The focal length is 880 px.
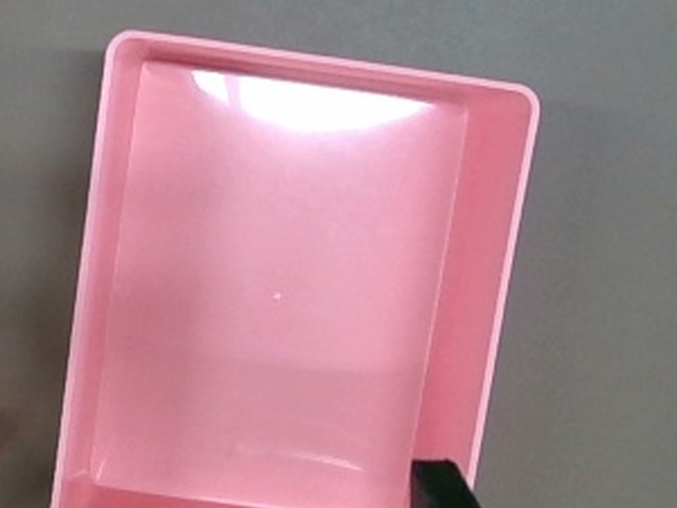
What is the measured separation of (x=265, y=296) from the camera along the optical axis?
23.33 inches

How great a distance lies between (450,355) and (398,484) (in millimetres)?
114

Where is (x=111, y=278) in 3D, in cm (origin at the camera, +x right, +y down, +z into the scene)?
(-15.1, 1.7, 57.4)

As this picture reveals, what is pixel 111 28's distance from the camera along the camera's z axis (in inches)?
21.50

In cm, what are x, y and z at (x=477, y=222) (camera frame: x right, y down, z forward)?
(8.3, -2.0, 55.2)

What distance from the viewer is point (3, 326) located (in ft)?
1.893

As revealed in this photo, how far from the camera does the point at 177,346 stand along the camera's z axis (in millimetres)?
592

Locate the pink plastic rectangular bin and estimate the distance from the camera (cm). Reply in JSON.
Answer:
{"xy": [477, 292], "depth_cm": 54.0}

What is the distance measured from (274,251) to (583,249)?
0.680 ft

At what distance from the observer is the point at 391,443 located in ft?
2.048

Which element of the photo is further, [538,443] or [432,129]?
[538,443]

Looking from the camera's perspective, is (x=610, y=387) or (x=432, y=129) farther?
(x=610, y=387)

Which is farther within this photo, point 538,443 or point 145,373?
point 538,443

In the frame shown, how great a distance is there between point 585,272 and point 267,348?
22.0 cm

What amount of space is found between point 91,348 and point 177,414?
0.092 m

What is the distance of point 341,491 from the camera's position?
628mm

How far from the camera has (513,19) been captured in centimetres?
57.8

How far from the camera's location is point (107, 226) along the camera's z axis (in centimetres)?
52.3
